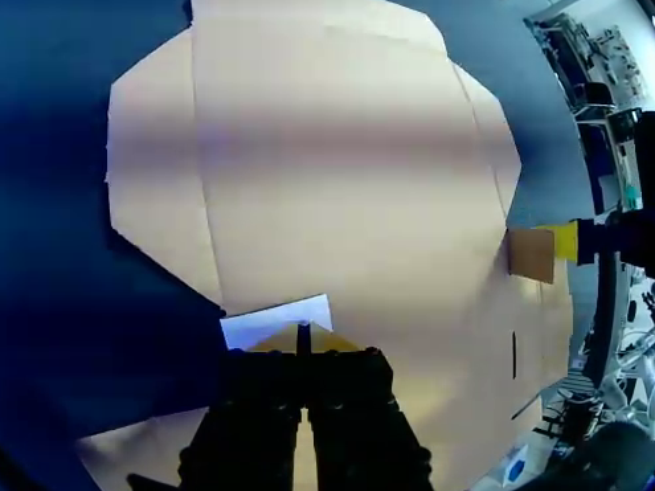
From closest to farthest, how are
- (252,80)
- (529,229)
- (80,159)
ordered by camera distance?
(80,159) < (252,80) < (529,229)

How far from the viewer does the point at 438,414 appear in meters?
0.143

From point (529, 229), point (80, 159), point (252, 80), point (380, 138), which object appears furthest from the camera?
point (529, 229)

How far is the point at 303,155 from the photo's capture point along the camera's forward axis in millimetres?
114

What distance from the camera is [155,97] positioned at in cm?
8.8

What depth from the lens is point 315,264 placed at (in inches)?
4.48

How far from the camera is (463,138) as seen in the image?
0.533 ft

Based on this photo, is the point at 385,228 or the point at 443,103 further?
the point at 443,103

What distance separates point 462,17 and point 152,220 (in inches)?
13.33

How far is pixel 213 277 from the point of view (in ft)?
0.318

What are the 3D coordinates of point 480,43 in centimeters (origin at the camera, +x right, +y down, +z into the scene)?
(17.2, -20.9, 20.7)

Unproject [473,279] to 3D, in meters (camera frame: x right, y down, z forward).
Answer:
(0.090, 0.023, 0.156)

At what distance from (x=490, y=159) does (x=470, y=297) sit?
102 millimetres

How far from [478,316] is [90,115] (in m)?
0.236

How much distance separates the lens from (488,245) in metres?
0.165

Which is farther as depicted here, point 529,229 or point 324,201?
point 529,229

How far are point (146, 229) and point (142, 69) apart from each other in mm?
73

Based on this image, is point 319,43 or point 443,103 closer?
point 319,43

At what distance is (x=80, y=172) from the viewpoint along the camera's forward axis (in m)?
0.075

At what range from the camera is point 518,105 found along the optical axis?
0.720 ft

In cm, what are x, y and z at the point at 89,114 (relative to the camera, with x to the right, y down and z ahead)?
(-10.0, -5.3, 7.6)

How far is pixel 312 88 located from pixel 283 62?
2.0 cm

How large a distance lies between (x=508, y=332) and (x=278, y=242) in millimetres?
188
